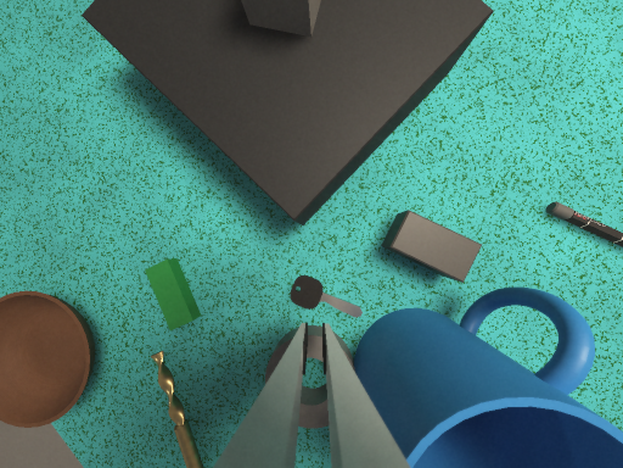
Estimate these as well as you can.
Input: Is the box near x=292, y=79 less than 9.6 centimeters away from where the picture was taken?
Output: no
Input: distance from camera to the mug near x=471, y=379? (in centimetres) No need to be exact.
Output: 9
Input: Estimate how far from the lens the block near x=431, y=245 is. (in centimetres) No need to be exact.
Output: 15
